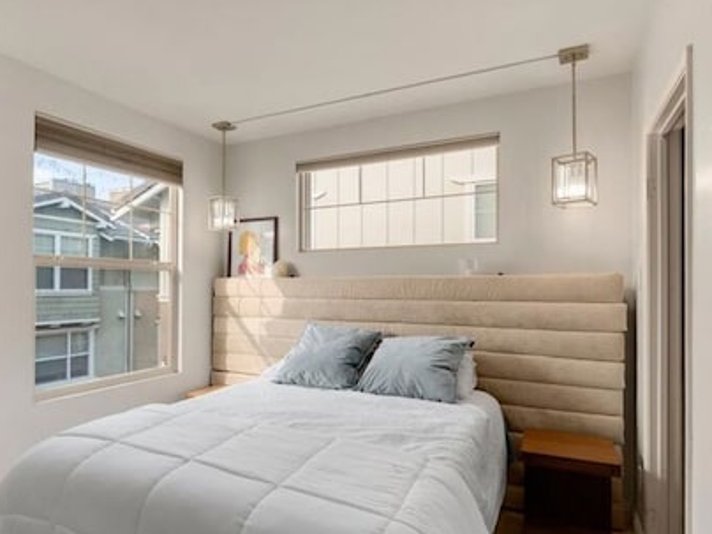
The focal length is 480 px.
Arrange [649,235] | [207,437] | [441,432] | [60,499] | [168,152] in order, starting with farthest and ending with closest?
[168,152] > [649,235] > [441,432] > [207,437] > [60,499]

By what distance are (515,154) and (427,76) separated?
2.63 feet

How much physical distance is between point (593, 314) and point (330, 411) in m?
1.62

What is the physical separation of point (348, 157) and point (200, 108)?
46.5 inches

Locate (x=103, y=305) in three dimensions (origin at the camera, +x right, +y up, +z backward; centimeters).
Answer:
(-179, -27, -313)

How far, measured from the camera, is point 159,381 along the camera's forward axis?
11.4 ft

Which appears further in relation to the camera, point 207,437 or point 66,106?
point 66,106

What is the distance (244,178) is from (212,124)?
0.58m

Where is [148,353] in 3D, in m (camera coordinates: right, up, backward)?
(-1.64, -0.68, -3.54)

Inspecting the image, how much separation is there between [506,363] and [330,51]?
2.10m

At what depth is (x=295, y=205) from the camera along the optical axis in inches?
156

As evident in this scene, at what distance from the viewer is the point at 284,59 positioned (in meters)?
2.75

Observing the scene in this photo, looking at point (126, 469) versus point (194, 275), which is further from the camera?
point (194, 275)

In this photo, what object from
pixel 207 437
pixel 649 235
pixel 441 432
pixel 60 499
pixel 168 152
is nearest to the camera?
pixel 60 499

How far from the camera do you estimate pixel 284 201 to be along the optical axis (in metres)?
4.01

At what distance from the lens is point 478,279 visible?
321cm

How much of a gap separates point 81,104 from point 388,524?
3.04 meters

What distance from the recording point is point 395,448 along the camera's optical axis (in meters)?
1.86

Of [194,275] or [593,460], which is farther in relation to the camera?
[194,275]

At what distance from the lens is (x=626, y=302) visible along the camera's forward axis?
9.87ft

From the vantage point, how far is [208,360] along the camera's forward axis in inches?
158

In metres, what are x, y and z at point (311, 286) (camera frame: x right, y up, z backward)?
(-0.37, -0.16, -3.67)

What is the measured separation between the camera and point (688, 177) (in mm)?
1685
